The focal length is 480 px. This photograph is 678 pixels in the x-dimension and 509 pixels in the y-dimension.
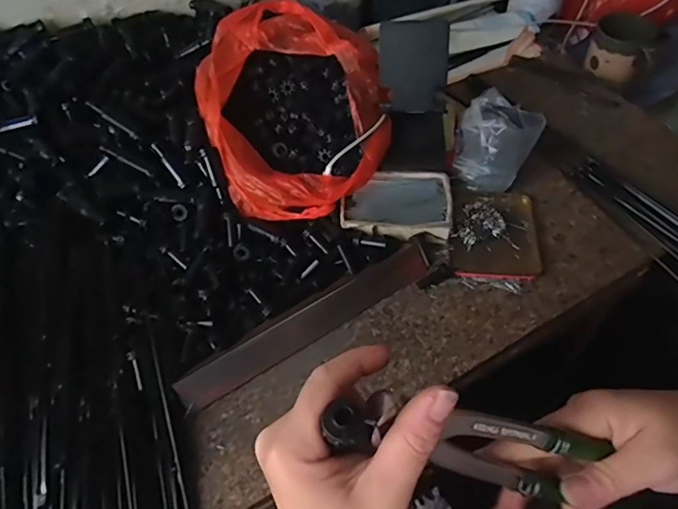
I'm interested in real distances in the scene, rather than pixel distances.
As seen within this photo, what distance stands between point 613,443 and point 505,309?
0.252 meters

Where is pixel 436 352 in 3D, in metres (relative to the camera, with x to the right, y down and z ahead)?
(0.100, 0.099, 0.493)

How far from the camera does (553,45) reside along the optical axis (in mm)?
784

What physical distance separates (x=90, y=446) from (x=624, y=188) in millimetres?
633

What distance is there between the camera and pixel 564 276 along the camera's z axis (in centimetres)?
52.8

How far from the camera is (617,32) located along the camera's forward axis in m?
0.759

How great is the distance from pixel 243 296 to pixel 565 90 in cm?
55.5

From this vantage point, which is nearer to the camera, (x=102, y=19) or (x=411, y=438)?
(x=411, y=438)

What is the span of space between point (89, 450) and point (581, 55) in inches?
34.54

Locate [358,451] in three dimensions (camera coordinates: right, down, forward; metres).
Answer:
(0.009, 0.090, 0.226)

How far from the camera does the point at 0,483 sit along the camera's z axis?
40.9 cm

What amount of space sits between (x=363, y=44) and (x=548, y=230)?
1.064 ft

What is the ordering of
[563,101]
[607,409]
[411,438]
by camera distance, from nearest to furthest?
[411,438]
[607,409]
[563,101]

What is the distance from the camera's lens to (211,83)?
1.846ft

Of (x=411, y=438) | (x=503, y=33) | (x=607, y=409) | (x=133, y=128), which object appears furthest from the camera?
(x=503, y=33)

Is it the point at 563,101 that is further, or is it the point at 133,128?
the point at 563,101

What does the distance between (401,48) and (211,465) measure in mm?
471

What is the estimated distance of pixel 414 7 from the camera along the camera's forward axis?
743 millimetres

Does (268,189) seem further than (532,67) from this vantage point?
No

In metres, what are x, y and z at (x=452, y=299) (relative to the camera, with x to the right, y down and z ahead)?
(0.125, 0.049, 0.526)

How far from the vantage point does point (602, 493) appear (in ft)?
0.815

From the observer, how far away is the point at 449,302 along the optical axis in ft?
1.718

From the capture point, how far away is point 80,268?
20.52 inches
